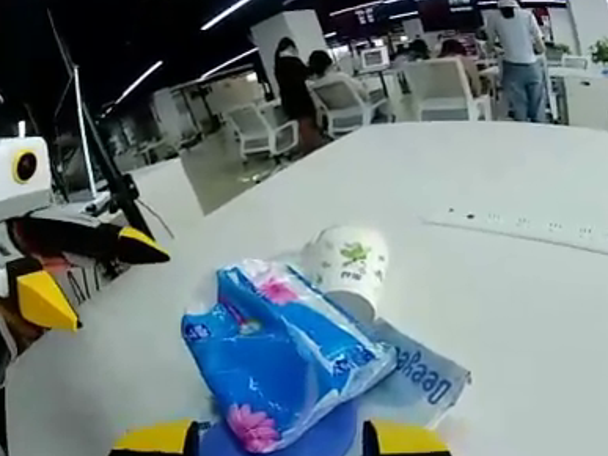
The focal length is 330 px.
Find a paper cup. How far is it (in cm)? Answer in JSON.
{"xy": [344, 261], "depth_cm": 26.7}
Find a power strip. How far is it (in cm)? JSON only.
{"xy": [555, 236], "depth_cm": 26.6}
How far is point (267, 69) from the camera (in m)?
4.931
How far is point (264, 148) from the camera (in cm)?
303.7
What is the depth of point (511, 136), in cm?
55.5
